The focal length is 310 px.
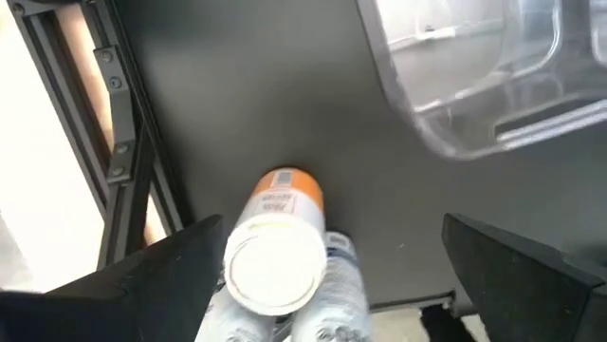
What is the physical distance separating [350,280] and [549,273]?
0.607 feet

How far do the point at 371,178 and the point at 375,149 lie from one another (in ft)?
0.09

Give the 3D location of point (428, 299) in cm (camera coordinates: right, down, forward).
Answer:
(13.6, 14.0, 34.2)

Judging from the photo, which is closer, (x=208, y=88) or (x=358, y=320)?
(x=358, y=320)

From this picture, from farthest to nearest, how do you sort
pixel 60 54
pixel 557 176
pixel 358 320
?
pixel 557 176, pixel 60 54, pixel 358 320

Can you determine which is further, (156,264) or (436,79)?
(436,79)

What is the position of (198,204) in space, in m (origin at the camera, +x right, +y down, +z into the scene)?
(-0.109, 0.031, 0.310)

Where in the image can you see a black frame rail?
(113, 133)

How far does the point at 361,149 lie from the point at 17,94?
1.034ft

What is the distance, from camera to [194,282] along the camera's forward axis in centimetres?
8.1

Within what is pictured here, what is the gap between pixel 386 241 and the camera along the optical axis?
31.8cm

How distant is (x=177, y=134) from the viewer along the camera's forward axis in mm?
288

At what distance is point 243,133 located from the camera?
287 mm

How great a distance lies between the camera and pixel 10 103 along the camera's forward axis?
0.905 feet

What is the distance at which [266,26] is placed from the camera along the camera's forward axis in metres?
0.26

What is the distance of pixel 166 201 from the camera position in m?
0.29

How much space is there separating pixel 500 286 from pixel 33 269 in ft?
1.43

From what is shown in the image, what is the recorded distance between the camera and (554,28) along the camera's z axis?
249 mm
